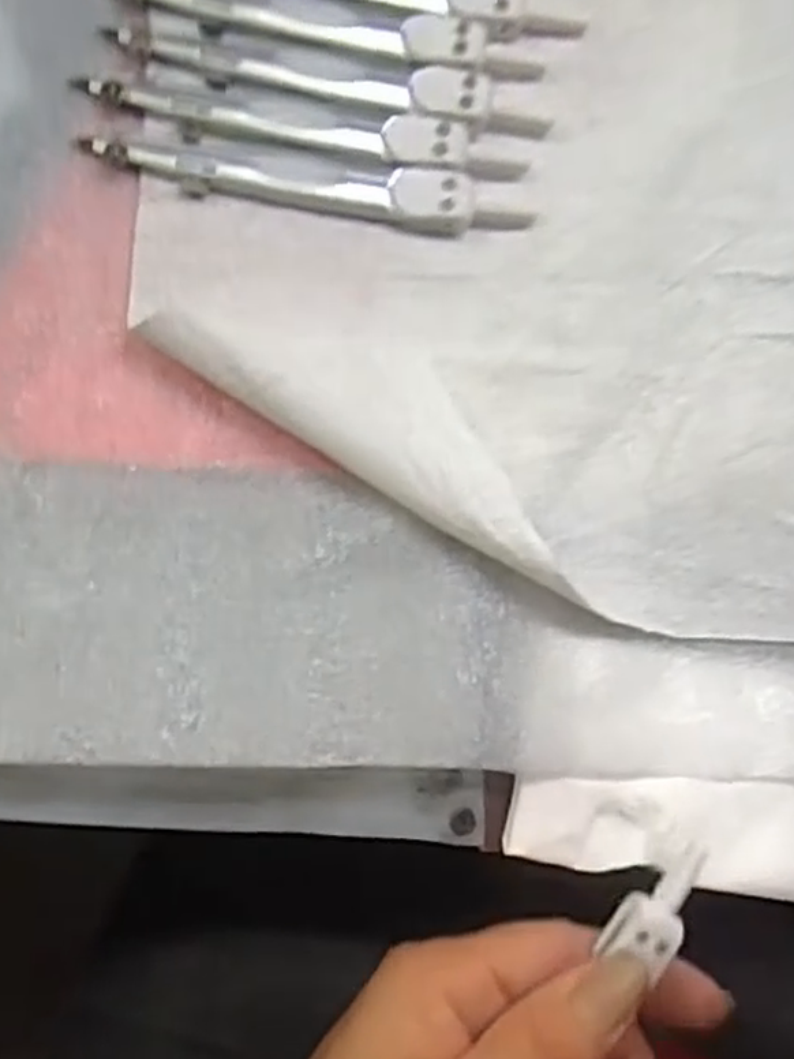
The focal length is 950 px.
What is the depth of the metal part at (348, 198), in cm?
27.0
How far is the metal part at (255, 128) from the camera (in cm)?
27.2
